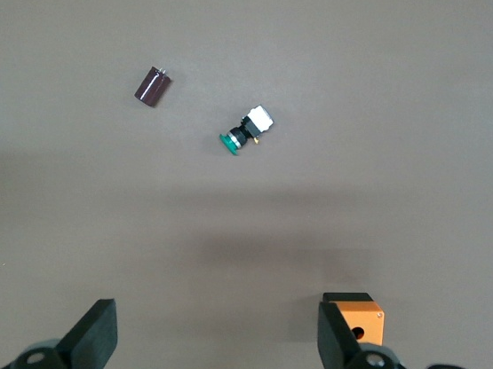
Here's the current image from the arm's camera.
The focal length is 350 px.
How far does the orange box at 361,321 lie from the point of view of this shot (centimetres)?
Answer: 50.3 cm
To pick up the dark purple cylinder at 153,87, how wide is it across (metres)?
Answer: 0.034 m
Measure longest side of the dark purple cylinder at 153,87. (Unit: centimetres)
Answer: 5.5 cm
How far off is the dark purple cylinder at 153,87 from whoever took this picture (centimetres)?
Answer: 49.5 cm
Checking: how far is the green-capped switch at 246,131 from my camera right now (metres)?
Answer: 0.506 m
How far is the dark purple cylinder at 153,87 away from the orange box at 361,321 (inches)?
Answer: 18.0 in
